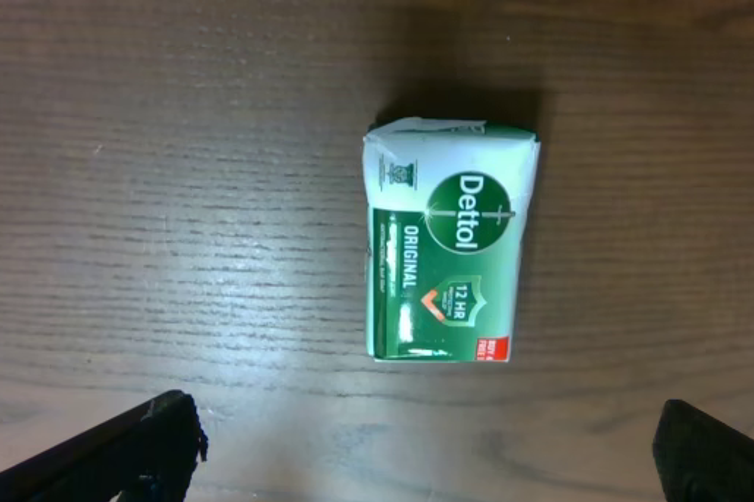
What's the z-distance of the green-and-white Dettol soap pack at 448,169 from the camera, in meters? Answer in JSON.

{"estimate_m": 0.149}

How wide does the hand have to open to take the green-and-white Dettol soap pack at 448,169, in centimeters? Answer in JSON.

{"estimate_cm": 5.1}

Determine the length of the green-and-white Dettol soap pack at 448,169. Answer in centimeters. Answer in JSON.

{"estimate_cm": 8.6}

